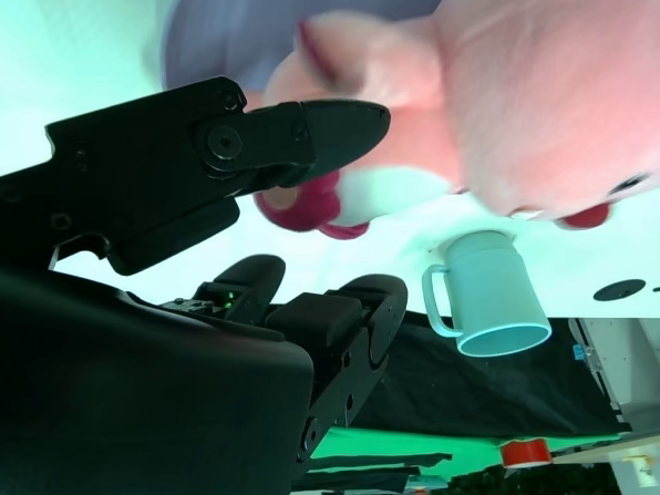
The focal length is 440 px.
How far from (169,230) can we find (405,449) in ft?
2.846

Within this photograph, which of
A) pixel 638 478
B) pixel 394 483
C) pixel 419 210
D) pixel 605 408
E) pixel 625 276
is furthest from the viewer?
pixel 638 478

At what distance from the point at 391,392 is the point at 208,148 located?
0.743 m

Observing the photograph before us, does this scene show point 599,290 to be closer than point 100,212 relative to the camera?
No

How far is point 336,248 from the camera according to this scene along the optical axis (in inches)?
15.93

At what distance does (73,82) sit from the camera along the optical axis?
0.244 m

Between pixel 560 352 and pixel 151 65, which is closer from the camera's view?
pixel 151 65

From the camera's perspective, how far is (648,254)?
45.1cm

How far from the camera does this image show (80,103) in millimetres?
255

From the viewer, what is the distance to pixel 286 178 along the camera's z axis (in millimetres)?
97

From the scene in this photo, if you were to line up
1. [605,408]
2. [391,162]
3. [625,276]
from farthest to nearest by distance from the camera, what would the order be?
1. [605,408]
2. [625,276]
3. [391,162]

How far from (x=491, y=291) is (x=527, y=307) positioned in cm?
3.1

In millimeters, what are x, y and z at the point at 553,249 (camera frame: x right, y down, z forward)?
(220, 2, 432)

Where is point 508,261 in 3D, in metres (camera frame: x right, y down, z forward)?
(0.156, 0.013, 0.382)

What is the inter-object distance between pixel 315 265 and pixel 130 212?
356 mm

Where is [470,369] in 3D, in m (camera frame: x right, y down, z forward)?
(0.264, 0.230, 0.820)

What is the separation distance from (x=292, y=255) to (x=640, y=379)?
1.552 meters

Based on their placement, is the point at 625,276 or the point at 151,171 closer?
the point at 151,171

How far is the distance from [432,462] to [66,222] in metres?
1.066

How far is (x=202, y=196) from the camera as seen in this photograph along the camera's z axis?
82 mm

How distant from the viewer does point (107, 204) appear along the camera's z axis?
0.231 feet

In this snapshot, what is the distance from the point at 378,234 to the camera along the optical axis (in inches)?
15.37

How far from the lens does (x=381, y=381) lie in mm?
761
